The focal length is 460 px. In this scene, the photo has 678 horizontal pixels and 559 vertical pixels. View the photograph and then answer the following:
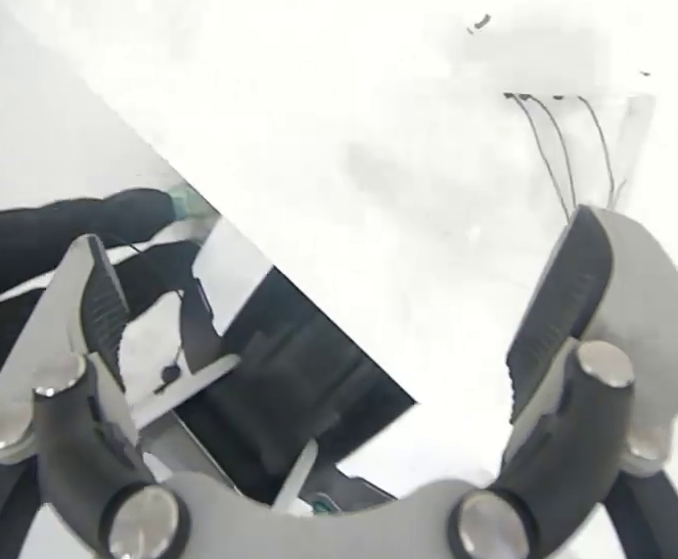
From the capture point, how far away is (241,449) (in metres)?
0.801

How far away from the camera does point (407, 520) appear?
6.6cm

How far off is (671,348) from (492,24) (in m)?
0.192

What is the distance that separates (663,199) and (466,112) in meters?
0.099

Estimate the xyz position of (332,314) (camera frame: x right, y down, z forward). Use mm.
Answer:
(-5, 21, 331)

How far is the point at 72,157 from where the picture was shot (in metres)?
1.490

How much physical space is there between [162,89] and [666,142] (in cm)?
31.7

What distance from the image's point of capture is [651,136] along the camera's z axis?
204mm

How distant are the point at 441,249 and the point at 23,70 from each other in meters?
1.777

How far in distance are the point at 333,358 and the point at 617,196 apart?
0.611m

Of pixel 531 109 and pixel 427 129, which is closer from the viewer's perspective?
pixel 531 109

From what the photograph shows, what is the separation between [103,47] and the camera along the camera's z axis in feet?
1.092

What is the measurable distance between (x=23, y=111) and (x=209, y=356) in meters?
1.300

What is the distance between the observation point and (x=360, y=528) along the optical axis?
0.065m

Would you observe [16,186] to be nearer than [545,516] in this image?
No

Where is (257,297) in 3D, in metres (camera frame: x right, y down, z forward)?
(-0.146, 0.024, 0.814)

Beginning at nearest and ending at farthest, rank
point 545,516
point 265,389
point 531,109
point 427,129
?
point 545,516
point 531,109
point 427,129
point 265,389

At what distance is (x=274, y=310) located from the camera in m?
0.807

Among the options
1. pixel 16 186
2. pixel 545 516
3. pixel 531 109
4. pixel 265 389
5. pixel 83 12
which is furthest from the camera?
pixel 16 186

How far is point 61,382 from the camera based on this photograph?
0.082 metres

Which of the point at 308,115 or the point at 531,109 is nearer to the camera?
the point at 531,109

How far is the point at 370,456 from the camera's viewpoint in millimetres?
816

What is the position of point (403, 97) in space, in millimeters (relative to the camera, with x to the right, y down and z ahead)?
(36, -104, 246)
